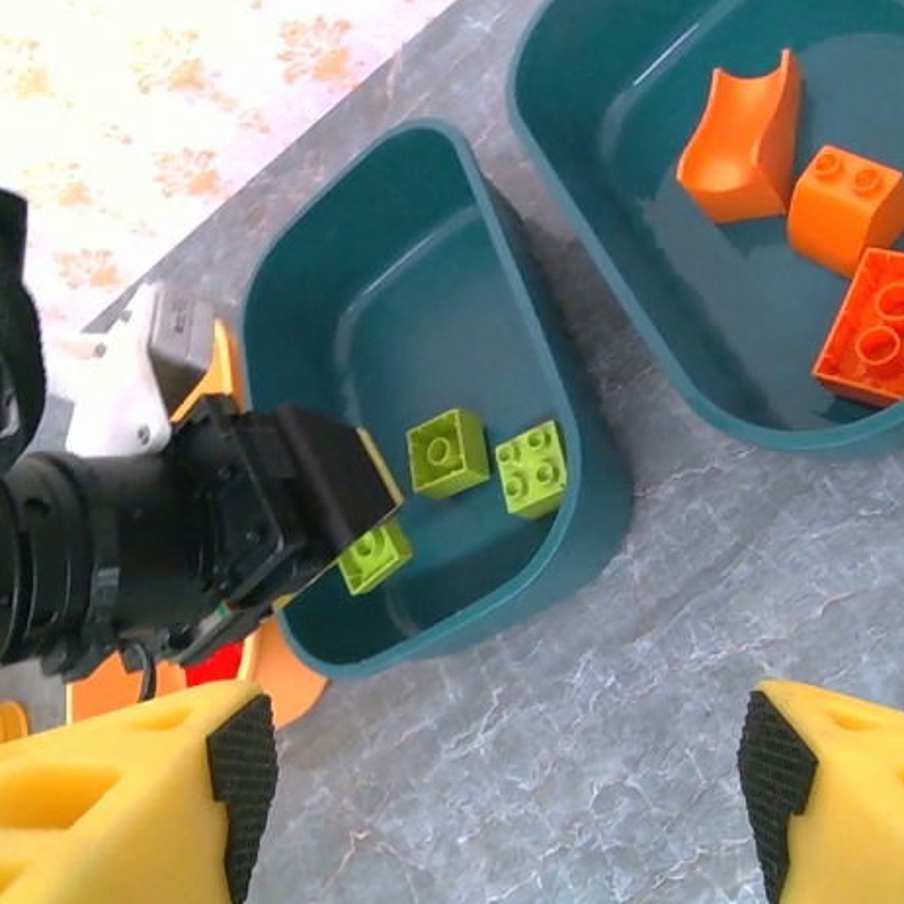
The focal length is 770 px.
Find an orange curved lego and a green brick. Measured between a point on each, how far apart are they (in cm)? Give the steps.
Orange curved lego: pixel (740, 151), depth ~ 29.6 cm
Green brick: pixel (528, 459), depth ~ 32.8 cm
Difference across the image ~ 14.6 cm
Depth difference = 32.8 - 29.6 = 3.2 cm
Total distance = sqrt(difference across the image**2 + depth difference**2) = sqrt(14.6**2 + 3.2**2) = 14.9 cm
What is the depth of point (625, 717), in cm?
29.5
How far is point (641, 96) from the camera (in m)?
0.362
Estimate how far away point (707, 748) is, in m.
0.273
